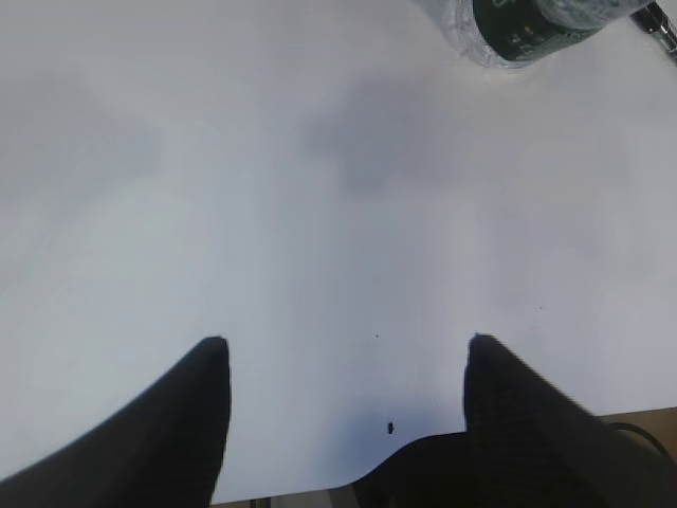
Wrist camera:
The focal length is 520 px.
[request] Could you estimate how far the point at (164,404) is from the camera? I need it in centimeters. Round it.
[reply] Around 9 cm.
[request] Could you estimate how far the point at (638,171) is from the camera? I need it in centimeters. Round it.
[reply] Around 32 cm.
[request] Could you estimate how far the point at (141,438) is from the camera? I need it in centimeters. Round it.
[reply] Around 8 cm.
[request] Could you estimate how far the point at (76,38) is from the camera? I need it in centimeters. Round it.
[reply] Around 26 cm.
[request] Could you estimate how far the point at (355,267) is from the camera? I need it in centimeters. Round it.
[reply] Around 28 cm.
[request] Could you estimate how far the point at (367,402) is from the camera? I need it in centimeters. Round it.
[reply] Around 29 cm.
